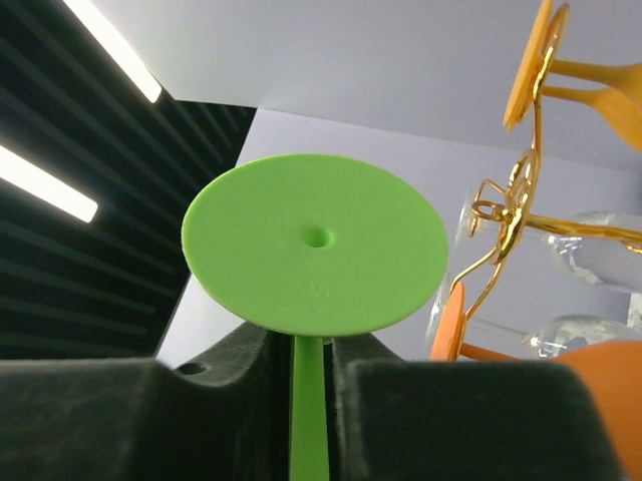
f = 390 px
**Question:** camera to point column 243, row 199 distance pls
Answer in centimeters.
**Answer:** 11.1 centimeters.

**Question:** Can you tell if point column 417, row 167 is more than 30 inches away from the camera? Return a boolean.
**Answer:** true

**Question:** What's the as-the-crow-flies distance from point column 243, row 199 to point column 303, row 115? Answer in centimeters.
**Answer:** Best guess: 100.4 centimeters.

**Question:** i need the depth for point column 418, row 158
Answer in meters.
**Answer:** Close to 0.957 meters.

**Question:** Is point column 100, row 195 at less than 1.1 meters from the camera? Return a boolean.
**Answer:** false

